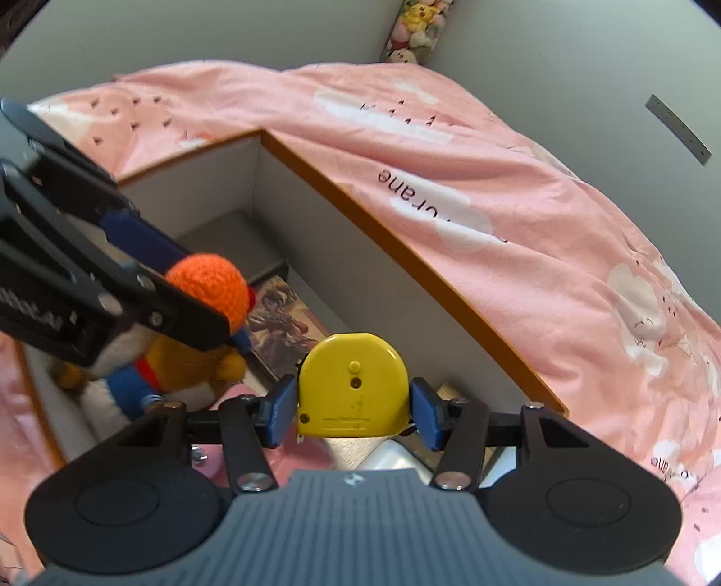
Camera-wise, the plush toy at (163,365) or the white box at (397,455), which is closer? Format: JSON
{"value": "plush toy"}
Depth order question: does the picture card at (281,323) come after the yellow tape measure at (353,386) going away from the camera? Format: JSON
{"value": true}
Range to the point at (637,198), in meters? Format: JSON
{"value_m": 1.240}
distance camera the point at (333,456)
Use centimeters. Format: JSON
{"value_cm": 22.5}
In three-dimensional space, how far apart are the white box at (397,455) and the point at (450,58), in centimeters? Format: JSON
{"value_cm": 212.8}
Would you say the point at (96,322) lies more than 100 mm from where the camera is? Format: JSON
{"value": false}
